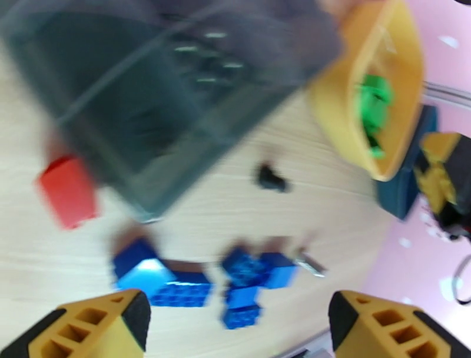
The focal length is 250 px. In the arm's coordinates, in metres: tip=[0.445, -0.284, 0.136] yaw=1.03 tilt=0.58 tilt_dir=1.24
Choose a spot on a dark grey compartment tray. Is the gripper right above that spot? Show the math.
Dark grey compartment tray: at (176, 89)
Where the gripper would land: (181, 233)
Offset right in the image ~ 0.003 m
Offset up in the image ~ 0.080 m
Image right, in the arm's axes = (cos(yaw), sin(yaw)) = (cos(1.03), sin(1.03)) = (0.515, 0.857)
Image up, in the arm's axes = (-sin(yaw), cos(yaw)) = (-0.857, 0.515)
Move = offset right * image right + offset up * image up = 0.003 * (0.515, 0.857) + 0.080 * (-0.857, 0.515) = (-0.067, 0.044) m
New position = tip + move = (0.445, -0.284) + (-0.067, 0.044) = (0.378, -0.240) m
Length of the move = sqrt((-0.067)**2 + 0.044**2) = 0.080 m
Lined up (within 0.02 m)? 0.080 >= 0.02, so no
